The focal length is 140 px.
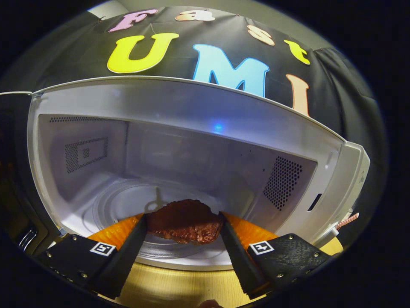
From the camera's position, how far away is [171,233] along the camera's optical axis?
0.11 m

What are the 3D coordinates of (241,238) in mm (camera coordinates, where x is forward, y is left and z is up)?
(95, -34, -79)

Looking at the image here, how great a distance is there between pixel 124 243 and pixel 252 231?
11.0 cm

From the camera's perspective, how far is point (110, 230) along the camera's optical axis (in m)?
0.08

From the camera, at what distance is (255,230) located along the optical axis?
10.5cm

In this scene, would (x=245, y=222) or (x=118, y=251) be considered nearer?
(x=118, y=251)

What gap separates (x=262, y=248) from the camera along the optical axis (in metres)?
0.07

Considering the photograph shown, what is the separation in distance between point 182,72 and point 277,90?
403mm

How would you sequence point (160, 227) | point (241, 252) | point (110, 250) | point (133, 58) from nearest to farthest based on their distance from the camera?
point (110, 250), point (241, 252), point (160, 227), point (133, 58)

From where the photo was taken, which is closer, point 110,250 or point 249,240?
point 110,250

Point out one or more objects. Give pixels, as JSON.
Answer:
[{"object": "meat", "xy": [184, 227]}, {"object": "turntable", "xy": [119, 205]}, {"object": "open microwave", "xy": [179, 107]}]

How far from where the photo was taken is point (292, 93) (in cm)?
50.0

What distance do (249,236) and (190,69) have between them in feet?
1.86

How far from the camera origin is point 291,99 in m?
0.51

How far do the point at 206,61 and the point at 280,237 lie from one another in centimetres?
60.5

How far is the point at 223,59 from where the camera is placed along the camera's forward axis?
0.44m

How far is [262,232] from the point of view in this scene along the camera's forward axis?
0.10m

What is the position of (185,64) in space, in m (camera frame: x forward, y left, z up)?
(0.431, 0.057, 0.400)
